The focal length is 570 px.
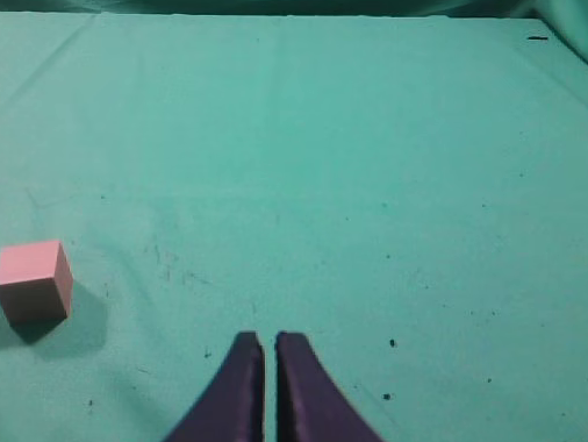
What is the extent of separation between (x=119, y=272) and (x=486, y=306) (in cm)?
20.7

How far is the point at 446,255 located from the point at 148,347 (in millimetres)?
180

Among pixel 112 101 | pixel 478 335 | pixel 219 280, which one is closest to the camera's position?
pixel 478 335

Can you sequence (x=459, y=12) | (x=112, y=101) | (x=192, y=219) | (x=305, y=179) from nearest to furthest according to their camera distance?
(x=192, y=219), (x=305, y=179), (x=112, y=101), (x=459, y=12)

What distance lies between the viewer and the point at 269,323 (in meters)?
0.302

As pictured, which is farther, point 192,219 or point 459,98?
point 459,98

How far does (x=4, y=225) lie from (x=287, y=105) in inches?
9.74

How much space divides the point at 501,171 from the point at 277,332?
0.712 ft

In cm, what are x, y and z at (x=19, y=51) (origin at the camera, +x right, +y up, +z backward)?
(-29.1, 17.9, -59.6)

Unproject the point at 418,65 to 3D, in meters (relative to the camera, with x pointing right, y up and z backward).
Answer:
(0.120, 0.150, -0.556)

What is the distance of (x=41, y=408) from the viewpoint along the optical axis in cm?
26.2

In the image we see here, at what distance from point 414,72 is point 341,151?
159 millimetres

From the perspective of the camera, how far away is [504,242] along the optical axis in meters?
0.354

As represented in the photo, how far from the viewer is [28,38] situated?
0.625 meters

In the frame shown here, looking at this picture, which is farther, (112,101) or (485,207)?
(112,101)

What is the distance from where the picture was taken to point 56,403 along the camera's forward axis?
26.4 cm

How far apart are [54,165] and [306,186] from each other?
19.1 centimetres

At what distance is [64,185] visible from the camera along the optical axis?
401 millimetres

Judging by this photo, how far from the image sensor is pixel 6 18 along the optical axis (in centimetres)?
67.6

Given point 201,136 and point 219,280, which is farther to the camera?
point 201,136

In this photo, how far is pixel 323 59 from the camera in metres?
0.571

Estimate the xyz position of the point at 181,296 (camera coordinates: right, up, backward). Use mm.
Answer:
(-63, -42, -317)

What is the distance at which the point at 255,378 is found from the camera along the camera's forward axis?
97 millimetres
